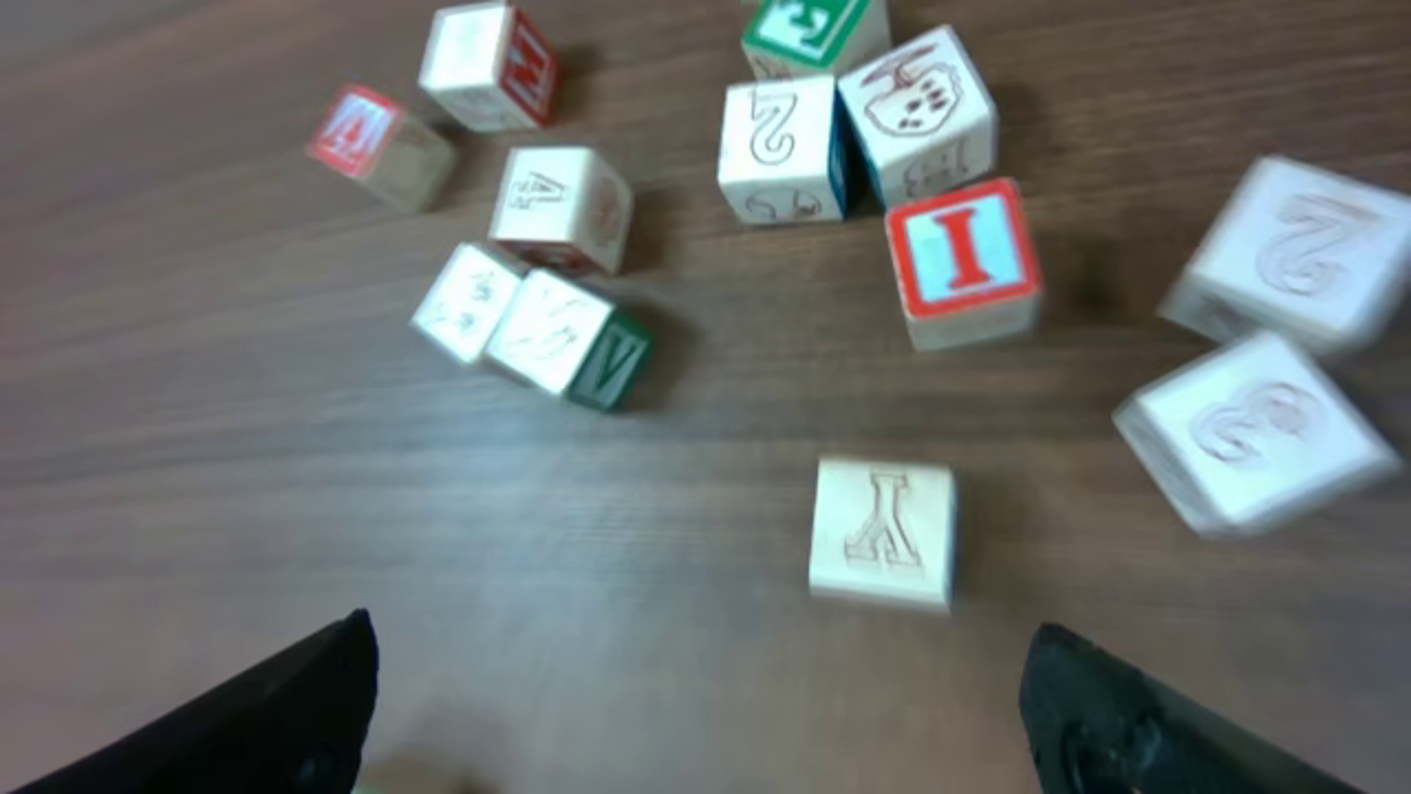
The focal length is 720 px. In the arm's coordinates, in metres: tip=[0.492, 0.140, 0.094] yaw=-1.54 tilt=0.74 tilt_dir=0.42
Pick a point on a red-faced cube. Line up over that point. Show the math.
Red-faced cube: pixel (957, 234)
Where the gripper would land: (826, 616)
Gap right in the image ≈ 0.040 m
Gap up in the image ≈ 0.088 m
Image right, in the arm's axes = (cos(yaw), sin(yaw)) = (cos(-1.54), sin(-1.54)) = (0.031, -1.000)
Image up, in the arm's axes = (-sin(yaw), cos(yaw)) = (1.000, 0.031)
Move = gap right * image right + gap up * image up = 0.040 * (0.031, -1.000) + 0.088 * (1.000, 0.031) = (0.089, -0.037) m
Goal = tip + move = (0.492, 0.140) + (0.089, -0.037) = (0.581, 0.103) m
Distance to move = sqrt(0.089^2 + (-0.037)^2) = 0.096 m
Lined up to begin with (within 0.02 m)? 0.096 >= 0.02, so no
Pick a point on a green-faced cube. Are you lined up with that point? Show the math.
Green-faced cube: pixel (565, 340)
Where the gripper would land: (826, 616)
Gap right in the image ≈ -0.066 m
Gap up in the image ≈ 0.073 m
Image right, in the arm's axes = (cos(yaw), sin(yaw)) = (cos(-1.54), sin(-1.54)) = (0.031, -1.000)
Image up, in the arm's axes = (-sin(yaw), cos(yaw)) = (1.000, 0.031)
Move = gap right * image right + gap up * image up = -0.066 * (0.031, -1.000) + 0.073 * (1.000, 0.031) = (0.071, 0.068) m
Goal = tip + move = (0.492, 0.140) + (0.071, 0.068) = (0.563, 0.208) m
Distance to move = sqrt(0.071^2 + 0.068^2) = 0.098 m
Lined up (within 0.02 m)? 0.098 >= 0.02, so no
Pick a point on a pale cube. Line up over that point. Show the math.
Pale cube: pixel (1251, 440)
Where the gripper would land: (826, 616)
Gap right in the image ≈ 0.091 m
Gap up in the image ≈ 0.037 m
Image right, in the arm's axes = (cos(yaw), sin(yaw)) = (cos(-1.54), sin(-1.54)) = (0.031, -1.000)
Image up, in the arm's axes = (-sin(yaw), cos(yaw)) = (1.000, 0.031)
Move = gap right * image right + gap up * image up = 0.091 * (0.031, -1.000) + 0.037 * (1.000, 0.031) = (0.040, -0.090) m
Goal = tip + move = (0.492, 0.140) + (0.040, -0.090) = (0.532, 0.050) m
Distance to move = sqrt(0.040^2 + (-0.090)^2) = 0.098 m
Lined up to begin with (within 0.02 m)? 0.098 >= 0.02, so no
